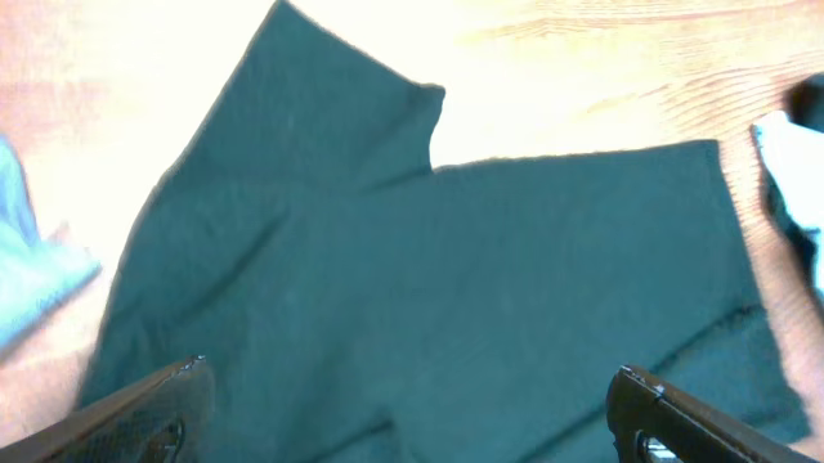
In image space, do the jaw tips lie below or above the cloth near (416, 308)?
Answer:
below
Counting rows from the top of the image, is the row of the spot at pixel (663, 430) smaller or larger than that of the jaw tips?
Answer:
larger
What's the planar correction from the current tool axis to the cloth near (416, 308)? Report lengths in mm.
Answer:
right 2 millimetres, down 120 millimetres
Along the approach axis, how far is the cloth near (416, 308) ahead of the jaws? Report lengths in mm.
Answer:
191 millimetres
